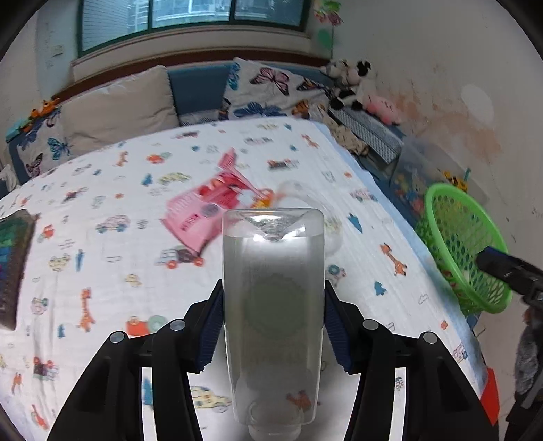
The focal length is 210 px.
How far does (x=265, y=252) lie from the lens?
0.101 m

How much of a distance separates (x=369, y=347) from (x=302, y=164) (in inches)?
12.83

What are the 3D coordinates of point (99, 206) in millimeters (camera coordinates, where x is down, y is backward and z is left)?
(-25, -245, 258)

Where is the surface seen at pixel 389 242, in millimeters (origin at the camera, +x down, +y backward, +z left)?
(28, -262, -162)

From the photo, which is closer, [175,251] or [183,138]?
[175,251]

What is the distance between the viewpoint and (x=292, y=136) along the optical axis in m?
0.423

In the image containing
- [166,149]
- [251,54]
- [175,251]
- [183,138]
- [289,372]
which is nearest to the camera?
[289,372]

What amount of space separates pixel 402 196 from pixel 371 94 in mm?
644

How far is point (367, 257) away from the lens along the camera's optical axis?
0.241 m

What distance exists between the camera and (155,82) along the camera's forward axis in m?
0.741

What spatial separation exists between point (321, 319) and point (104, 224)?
28.6 cm

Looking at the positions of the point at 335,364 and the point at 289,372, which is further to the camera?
the point at 335,364

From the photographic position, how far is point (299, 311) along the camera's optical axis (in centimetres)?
9.6

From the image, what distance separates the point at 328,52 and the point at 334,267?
1696mm

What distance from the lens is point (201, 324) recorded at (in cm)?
7.5

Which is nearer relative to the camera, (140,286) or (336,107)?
(140,286)

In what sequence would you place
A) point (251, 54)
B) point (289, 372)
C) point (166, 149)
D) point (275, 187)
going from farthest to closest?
point (251, 54) → point (166, 149) → point (275, 187) → point (289, 372)

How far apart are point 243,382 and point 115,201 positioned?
0.970 feet

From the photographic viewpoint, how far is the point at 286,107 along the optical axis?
998 millimetres

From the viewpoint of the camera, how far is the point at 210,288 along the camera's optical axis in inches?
7.66

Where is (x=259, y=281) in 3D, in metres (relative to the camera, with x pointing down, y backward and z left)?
(0.029, -0.098, 0.006)

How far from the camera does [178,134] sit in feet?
1.284

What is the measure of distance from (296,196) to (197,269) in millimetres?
165
